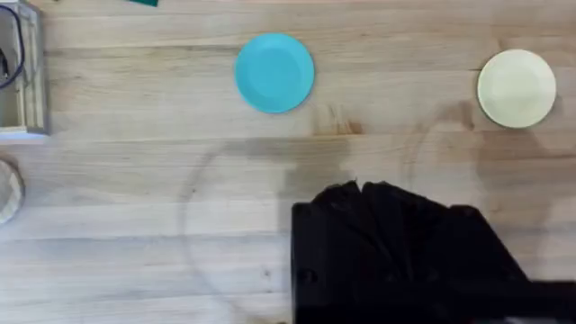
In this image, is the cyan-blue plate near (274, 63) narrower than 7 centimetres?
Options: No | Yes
No
